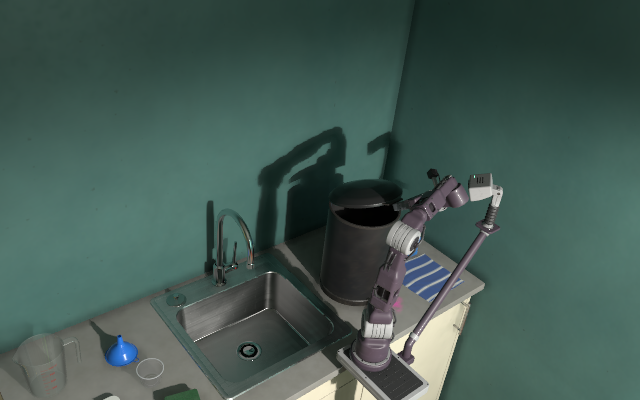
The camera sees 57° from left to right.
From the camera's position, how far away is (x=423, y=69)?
2.251 meters

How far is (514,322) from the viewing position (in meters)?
2.252

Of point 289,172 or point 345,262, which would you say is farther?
point 289,172

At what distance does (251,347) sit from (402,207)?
2.487 feet

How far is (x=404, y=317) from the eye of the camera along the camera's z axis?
6.838ft

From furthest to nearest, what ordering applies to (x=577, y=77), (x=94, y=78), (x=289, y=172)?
1. (x=289, y=172)
2. (x=577, y=77)
3. (x=94, y=78)

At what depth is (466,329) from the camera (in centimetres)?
246.5

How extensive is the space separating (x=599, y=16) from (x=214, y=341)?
63.93 inches

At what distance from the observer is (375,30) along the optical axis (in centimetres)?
213.3

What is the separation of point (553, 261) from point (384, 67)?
93.4cm

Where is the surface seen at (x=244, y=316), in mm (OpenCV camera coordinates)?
(-284, 439, 2234)

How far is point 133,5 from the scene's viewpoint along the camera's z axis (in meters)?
1.528

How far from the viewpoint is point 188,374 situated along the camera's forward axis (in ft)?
5.861

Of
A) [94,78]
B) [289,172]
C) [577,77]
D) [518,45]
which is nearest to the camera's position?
[94,78]

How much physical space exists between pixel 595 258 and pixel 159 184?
141.1 centimetres

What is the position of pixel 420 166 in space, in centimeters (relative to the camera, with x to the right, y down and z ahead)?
(40.8, -13.6, 240.7)

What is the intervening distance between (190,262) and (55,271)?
472 millimetres

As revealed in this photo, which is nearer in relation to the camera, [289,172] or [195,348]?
[195,348]

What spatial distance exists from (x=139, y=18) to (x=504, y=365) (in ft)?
6.030

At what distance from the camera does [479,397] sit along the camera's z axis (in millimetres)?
2519

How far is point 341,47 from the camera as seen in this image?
2.066 m

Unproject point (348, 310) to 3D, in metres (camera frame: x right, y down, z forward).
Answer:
(0.100, 0.389, 2.086)

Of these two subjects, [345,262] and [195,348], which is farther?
[345,262]
